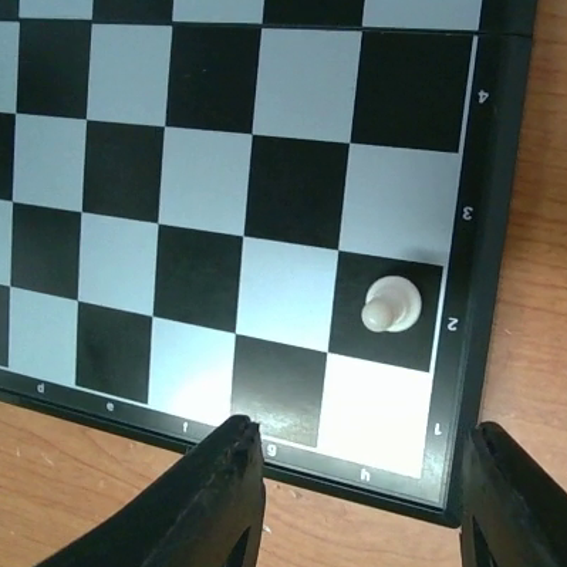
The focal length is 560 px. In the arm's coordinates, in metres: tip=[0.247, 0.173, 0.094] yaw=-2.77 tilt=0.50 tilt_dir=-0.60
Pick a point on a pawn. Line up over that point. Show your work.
Pawn: pixel (394, 299)
Going straight down, the gripper lands at: (439, 348)
Gap right in the image ≈ -0.011 m
Gap up in the image ≈ 0.015 m
Image right, in the arm's axes = (cos(yaw), sin(yaw)) = (cos(-2.77), sin(-2.77)) = (-0.932, -0.363)
Image up, in the arm's axes = (-sin(yaw), cos(yaw)) = (0.363, -0.932)
Move = gap right × image right + gap up × image up = -0.011 × (-0.932, -0.363) + 0.015 × (0.363, -0.932) = (0.016, -0.010) m
Target = tip + move = (0.247, 0.173) + (0.016, -0.010) = (0.263, 0.163) m
Length of the move = √(0.016² + (-0.010)²) = 0.019 m
Already lined up (within 0.02 m)? 0.019 < 0.02, so yes
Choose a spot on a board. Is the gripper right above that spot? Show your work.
Board: pixel (188, 128)
Going straight down, the gripper lands at: (439, 348)
Gap right in the image ≈ -0.080 m
Gap up in the image ≈ 0.067 m
Image right, in the arm's axes = (cos(yaw), sin(yaw)) = (cos(-2.77), sin(-2.77)) = (-0.932, -0.363)
Image up, in the arm's axes = (-sin(yaw), cos(yaw)) = (0.363, -0.932)
Move = gap right × image right + gap up × image up = -0.080 × (-0.932, -0.363) + 0.067 × (0.363, -0.932) = (0.099, -0.033) m
Target = tip + move = (0.247, 0.173) + (0.099, -0.033) = (0.346, 0.140) m
Length of the move = √(0.099² + (-0.033)²) = 0.104 m
Lined up (within 0.02 m)? 0.104 ≥ 0.02, so no
